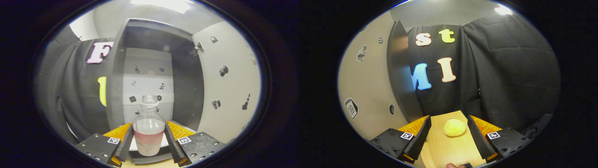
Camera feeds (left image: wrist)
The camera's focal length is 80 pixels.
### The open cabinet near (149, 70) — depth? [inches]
21.2 inches

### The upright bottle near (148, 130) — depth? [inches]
3.9 inches

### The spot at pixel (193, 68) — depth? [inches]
14.2 inches

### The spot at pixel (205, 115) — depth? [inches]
9.6 inches

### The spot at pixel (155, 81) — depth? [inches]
21.2 inches

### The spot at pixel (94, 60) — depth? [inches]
23.5 inches

